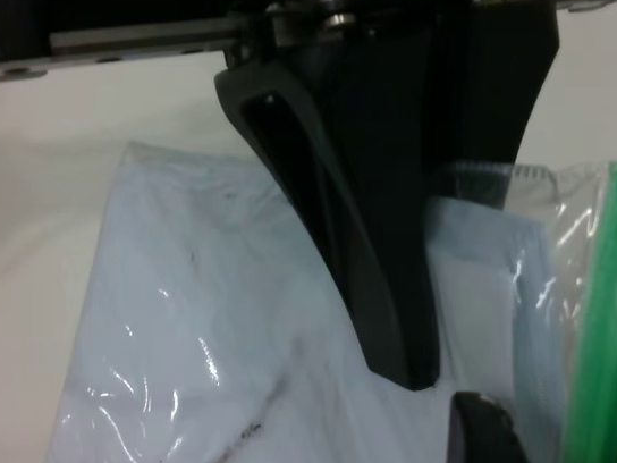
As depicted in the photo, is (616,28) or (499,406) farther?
(616,28)

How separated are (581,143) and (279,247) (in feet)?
0.521

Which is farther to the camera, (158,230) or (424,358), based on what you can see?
(158,230)

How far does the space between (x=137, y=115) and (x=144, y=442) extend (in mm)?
195

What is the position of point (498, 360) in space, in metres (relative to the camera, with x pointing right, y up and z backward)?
(0.032, -0.022, -0.117)

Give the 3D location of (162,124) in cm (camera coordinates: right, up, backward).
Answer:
(-8.4, 6.2, -39.9)

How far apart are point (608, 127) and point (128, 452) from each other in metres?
0.276

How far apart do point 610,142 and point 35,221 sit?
30.0cm

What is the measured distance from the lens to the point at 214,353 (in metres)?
0.313

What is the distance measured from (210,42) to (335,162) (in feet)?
0.111

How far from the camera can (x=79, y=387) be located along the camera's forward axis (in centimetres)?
31.6

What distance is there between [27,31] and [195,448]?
220 millimetres

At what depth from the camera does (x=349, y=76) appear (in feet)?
0.366

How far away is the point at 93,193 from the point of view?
37.8 cm

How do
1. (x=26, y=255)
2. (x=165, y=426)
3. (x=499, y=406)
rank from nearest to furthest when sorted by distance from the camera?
(x=499, y=406) < (x=165, y=426) < (x=26, y=255)

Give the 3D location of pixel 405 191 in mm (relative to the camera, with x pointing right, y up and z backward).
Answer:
(17, 7, -122)

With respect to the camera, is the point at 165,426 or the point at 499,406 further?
the point at 165,426

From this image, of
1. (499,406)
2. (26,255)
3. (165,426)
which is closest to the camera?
(499,406)

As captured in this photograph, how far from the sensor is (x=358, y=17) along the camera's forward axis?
11.9 cm

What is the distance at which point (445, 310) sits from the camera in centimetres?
13.0

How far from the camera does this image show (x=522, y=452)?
10.1 cm

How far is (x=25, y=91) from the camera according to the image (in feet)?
1.414

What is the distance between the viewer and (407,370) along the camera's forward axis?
5.24 inches
